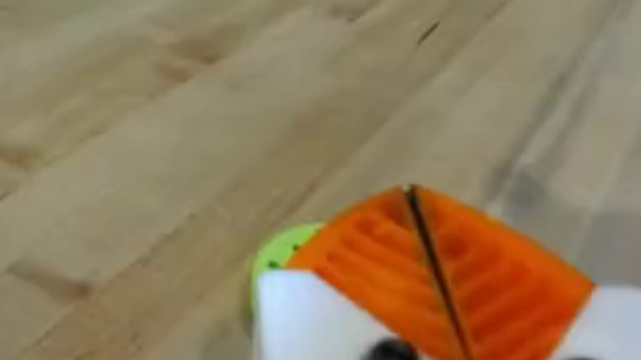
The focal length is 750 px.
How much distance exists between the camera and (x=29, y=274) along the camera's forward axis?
36.9 cm

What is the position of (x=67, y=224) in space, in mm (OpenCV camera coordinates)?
(-140, 25, 402)

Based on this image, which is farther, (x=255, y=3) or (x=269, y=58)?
(x=255, y=3)

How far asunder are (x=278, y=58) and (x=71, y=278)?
27.7 cm

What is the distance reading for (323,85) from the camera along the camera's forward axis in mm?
566

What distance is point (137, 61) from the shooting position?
0.553 metres

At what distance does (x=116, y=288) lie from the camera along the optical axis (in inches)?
14.66

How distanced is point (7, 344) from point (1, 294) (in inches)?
1.27

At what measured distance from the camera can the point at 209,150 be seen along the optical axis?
18.92 inches

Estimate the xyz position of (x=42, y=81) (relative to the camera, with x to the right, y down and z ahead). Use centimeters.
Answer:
(-19.5, -6.9, 51.0)

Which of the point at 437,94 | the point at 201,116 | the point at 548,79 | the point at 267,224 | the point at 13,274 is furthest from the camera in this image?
the point at 548,79

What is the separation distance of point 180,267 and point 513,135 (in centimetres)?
27.6

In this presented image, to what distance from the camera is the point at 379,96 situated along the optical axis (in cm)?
56.8

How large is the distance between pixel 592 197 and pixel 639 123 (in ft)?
0.395

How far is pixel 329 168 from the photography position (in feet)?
1.595

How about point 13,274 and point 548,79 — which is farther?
point 548,79

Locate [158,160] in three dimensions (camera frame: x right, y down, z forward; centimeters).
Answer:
(-10.2, -1.2, 46.2)

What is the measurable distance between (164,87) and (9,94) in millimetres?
107

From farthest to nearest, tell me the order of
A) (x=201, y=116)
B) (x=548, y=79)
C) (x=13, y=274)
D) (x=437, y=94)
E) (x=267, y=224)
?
1. (x=548, y=79)
2. (x=437, y=94)
3. (x=201, y=116)
4. (x=267, y=224)
5. (x=13, y=274)

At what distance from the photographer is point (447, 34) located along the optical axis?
0.669m

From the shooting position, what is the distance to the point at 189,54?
571mm

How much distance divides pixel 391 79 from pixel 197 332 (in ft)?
0.975

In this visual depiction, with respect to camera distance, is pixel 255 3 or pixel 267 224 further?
pixel 255 3
